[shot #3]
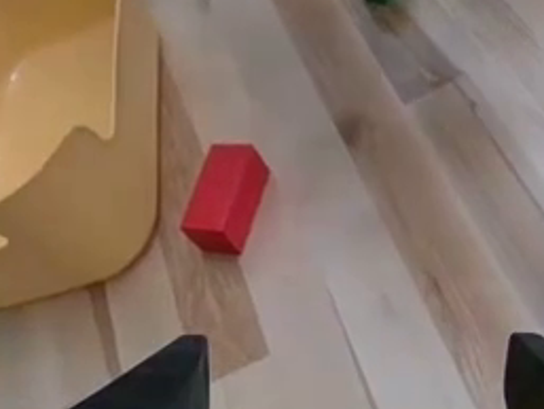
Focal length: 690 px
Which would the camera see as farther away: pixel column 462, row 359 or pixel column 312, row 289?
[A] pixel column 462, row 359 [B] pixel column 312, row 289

B

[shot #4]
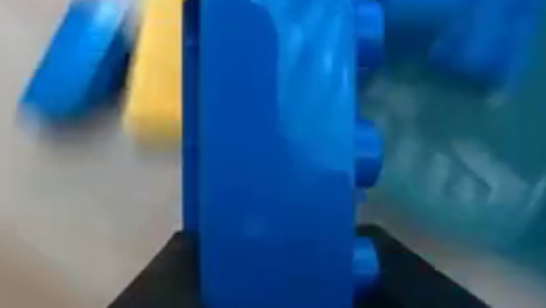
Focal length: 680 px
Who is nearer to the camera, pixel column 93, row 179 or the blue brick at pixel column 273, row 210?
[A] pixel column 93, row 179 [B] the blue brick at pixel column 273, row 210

B

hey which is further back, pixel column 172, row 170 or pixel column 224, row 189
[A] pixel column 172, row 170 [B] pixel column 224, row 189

A

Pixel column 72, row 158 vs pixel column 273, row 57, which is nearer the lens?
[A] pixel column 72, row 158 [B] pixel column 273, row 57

B

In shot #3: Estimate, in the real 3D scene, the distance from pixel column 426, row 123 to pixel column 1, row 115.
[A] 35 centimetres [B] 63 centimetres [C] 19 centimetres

A

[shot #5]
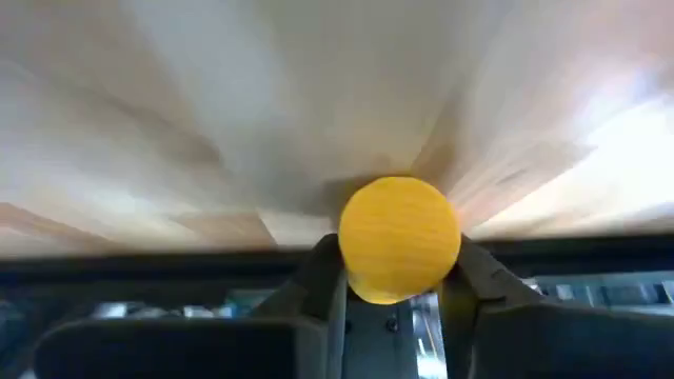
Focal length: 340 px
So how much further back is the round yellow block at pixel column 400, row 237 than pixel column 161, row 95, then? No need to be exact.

3 centimetres

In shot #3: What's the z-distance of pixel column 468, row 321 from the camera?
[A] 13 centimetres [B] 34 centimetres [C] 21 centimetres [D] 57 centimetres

B

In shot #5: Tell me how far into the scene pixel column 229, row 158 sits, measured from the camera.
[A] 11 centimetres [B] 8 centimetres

B

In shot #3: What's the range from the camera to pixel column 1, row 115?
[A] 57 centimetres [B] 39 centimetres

A

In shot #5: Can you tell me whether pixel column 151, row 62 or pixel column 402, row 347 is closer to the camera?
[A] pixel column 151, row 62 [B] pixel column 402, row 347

A

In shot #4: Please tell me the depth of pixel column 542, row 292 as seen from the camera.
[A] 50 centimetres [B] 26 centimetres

B

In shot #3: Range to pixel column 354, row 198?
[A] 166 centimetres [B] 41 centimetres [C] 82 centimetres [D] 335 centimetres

B

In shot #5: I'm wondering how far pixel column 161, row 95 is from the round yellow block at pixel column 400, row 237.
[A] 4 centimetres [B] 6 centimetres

B

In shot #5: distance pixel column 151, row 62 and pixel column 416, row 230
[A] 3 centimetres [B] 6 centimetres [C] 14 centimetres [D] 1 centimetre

B

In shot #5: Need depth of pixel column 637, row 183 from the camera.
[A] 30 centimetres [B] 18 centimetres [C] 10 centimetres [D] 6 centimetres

C

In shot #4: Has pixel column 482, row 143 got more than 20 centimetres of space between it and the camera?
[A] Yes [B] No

A

